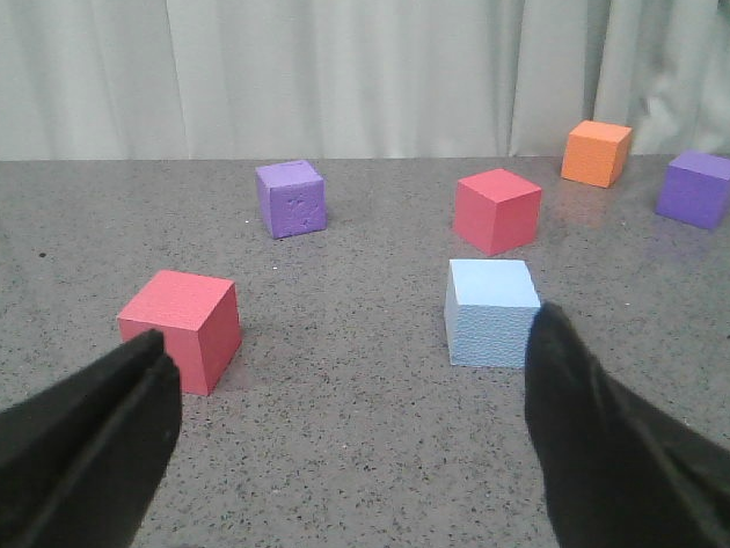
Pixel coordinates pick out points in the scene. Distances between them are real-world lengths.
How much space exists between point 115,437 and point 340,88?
70.6cm

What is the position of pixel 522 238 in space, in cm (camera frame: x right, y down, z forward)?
(16.1, -3.7, 58.1)

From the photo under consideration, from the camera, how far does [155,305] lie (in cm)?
40.1

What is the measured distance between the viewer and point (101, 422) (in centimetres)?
8.1

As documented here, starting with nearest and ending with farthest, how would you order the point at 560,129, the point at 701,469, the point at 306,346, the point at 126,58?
the point at 701,469 < the point at 306,346 < the point at 126,58 < the point at 560,129

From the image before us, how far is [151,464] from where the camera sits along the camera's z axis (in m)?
0.095

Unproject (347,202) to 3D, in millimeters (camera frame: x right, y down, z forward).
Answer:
(-21, -86, 673)

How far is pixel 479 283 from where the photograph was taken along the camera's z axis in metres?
0.428

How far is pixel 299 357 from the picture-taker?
1.467ft

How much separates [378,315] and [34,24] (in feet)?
1.878

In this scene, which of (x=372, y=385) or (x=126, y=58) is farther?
(x=126, y=58)

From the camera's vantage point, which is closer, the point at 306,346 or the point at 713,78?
the point at 306,346

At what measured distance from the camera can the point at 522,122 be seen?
2.483 ft

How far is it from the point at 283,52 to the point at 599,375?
2.304 ft

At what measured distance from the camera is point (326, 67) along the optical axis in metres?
0.721

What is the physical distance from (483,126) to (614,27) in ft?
0.635

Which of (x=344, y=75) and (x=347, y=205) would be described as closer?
(x=347, y=205)

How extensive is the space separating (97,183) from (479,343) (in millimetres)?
539

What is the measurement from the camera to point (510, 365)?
1.432 feet

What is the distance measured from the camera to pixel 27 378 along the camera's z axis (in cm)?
42.9

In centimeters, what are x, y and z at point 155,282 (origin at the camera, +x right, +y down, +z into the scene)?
(-15.5, 0.6, 42.3)

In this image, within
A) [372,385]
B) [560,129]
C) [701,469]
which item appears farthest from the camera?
[560,129]

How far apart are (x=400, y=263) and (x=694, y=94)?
50.0cm
